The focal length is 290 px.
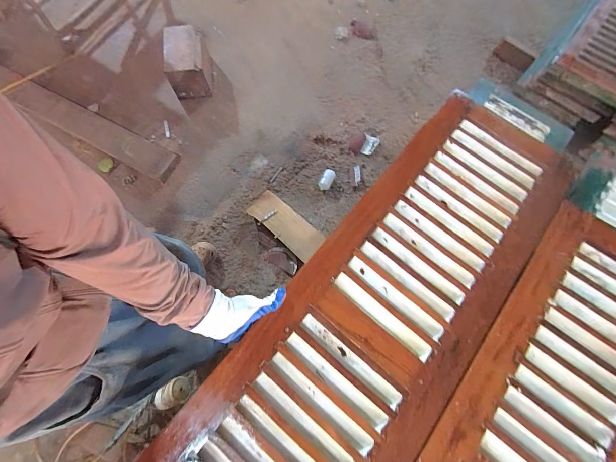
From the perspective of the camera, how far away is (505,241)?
614 millimetres

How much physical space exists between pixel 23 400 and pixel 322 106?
151.5 cm

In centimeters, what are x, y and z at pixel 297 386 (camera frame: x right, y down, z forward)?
(-1.9, 26.2, 49.0)

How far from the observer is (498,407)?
493 millimetres

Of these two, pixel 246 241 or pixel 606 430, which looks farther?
pixel 246 241

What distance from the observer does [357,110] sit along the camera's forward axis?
1.508 metres

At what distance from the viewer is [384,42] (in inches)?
65.06

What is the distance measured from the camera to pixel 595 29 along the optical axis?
119.2 cm

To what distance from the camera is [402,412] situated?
0.485 metres

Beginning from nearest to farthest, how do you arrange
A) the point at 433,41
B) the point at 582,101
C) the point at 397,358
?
the point at 397,358 → the point at 582,101 → the point at 433,41

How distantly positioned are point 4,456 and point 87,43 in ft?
6.429

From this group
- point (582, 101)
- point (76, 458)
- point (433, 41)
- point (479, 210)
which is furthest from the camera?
point (433, 41)

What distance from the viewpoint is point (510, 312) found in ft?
1.810

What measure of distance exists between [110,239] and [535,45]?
2.302m

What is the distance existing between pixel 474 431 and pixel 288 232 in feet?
2.995

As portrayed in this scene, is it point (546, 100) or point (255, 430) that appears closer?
point (255, 430)

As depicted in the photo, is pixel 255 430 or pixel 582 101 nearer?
pixel 255 430

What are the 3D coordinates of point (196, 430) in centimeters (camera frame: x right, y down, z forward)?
(-17.5, 31.0, 44.5)

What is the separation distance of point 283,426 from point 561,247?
63.1 cm

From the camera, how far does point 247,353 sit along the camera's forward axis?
48.7 centimetres

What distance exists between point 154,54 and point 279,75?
26.83 inches

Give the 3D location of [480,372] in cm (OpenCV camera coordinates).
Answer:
(29.5, 24.3, 51.2)

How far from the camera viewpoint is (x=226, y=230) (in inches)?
51.66
